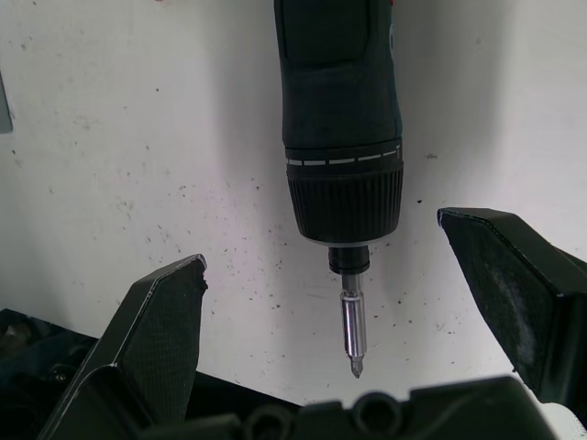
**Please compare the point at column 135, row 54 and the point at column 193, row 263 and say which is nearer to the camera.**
The point at column 193, row 263

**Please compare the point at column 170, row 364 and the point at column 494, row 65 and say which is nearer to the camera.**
The point at column 170, row 364

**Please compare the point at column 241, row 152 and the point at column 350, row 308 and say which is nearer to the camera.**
The point at column 350, row 308

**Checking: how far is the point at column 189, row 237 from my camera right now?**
18.0 centimeters

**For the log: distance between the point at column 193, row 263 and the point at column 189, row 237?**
8.3 centimeters

